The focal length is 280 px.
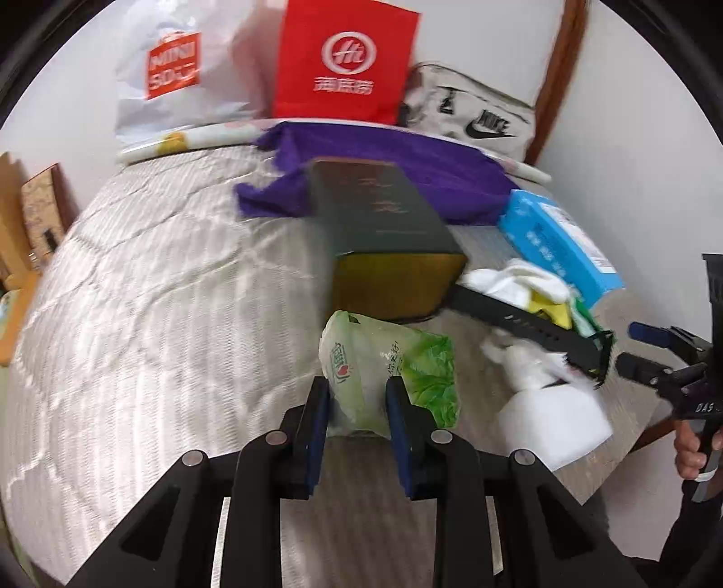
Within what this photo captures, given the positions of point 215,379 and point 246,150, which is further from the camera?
point 246,150

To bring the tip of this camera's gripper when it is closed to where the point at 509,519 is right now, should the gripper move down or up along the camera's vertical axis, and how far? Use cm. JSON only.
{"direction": "down", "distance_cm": 1.9}

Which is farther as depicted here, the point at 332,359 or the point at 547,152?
the point at 547,152

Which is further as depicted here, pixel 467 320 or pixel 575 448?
pixel 467 320

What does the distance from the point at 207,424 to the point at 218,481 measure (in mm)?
71

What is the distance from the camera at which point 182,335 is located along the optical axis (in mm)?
149

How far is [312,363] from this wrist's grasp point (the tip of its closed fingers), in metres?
0.036

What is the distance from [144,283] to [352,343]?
16.9 centimetres

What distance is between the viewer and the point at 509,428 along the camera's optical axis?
0.134m

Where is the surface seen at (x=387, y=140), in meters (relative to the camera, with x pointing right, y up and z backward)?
(0.046, 0.265, -0.364)

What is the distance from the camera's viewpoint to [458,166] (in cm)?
38.7

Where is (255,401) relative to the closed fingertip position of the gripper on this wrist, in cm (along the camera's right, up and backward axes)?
(-5.4, -1.2, -0.6)

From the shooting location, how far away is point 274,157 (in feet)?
1.035

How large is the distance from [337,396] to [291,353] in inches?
2.05

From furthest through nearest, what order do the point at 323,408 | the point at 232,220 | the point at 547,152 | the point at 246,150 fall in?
the point at 547,152, the point at 246,150, the point at 232,220, the point at 323,408

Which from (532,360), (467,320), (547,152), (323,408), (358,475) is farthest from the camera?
(547,152)

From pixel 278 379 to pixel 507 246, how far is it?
28.1 cm

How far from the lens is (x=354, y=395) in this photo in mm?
116

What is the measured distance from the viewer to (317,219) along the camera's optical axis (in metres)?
0.152

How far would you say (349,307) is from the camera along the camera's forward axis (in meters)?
0.157

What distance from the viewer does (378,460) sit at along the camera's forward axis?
13.0cm

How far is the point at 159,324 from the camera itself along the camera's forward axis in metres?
0.149

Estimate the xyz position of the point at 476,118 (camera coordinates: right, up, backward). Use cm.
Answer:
(23.6, 38.8, -41.3)

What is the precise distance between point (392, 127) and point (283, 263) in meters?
0.341

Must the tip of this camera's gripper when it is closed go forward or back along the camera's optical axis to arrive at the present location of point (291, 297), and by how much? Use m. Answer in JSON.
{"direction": "forward", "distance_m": 0.052}

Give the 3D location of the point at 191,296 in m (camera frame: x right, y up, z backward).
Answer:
(-0.114, 0.012, -0.167)

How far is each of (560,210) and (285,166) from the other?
33.2cm
